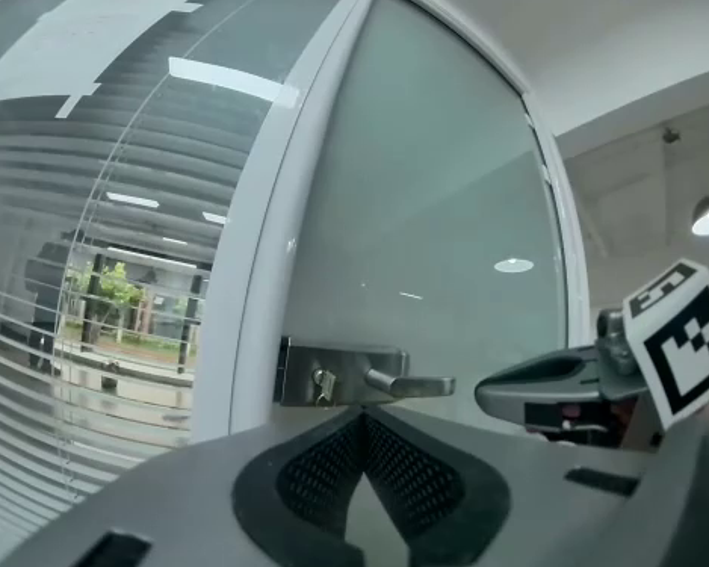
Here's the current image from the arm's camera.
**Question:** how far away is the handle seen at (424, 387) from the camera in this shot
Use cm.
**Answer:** Roughly 23.6 centimeters

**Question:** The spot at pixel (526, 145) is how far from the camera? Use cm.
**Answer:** Roughly 74.3 centimeters

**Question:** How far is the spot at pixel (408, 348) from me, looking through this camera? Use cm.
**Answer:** Roughly 31.5 centimeters

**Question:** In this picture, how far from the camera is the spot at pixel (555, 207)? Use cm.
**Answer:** Roughly 72.8 centimeters

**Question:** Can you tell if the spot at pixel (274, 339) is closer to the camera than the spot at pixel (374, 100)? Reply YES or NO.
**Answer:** YES

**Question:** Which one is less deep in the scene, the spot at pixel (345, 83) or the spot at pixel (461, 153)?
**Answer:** The spot at pixel (345, 83)

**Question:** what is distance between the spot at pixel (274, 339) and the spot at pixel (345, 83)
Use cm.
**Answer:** Roughly 42.5 centimeters

